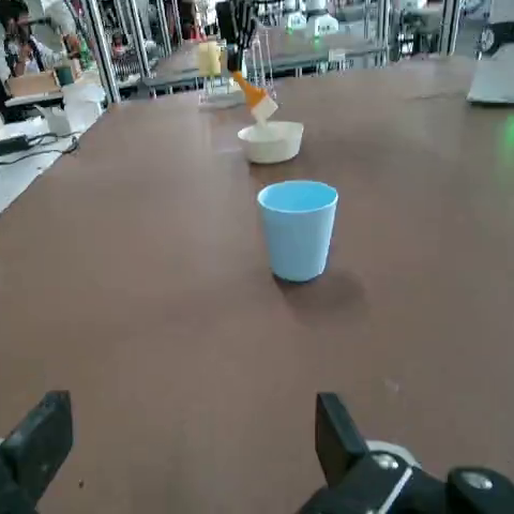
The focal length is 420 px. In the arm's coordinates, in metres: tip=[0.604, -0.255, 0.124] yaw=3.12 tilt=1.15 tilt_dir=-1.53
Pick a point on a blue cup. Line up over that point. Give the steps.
Blue cup: at (303, 225)
Spot straight below the gripper: below the picture
Offset right in the picture ≈ 0.075 m
Offset up in the picture ≈ 0.236 m
Picture right, in the arm's axes = (cos(yaw), sin(yaw)) = (cos(3.12), sin(3.12)) = (-1.000, 0.022)
Picture up, in the arm's axes = (-sin(yaw), cos(yaw)) = (-0.022, -1.000)
Move = offset right * picture right + offset up * picture up = 0.075 * (-1.000, 0.022) + 0.236 * (-0.022, -1.000) = (-0.080, -0.234) m
New position = tip + move = (0.604, -0.255) + (-0.080, -0.234) = (0.524, -0.489) m
Distance to move = sqrt((-0.080)^2 + (-0.234)^2) = 0.247 m
Lined up to begin with (within 0.02 m)? 0.247 >= 0.02, so no
